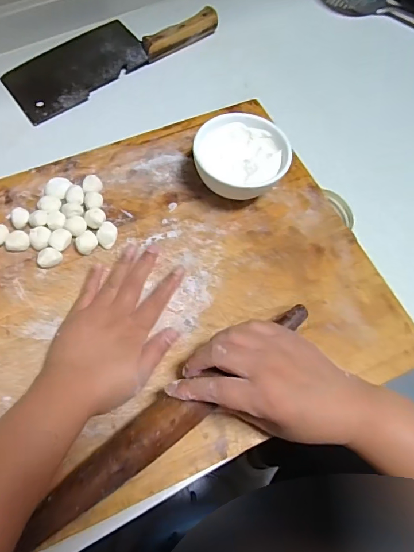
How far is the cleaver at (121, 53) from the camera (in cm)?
58.7
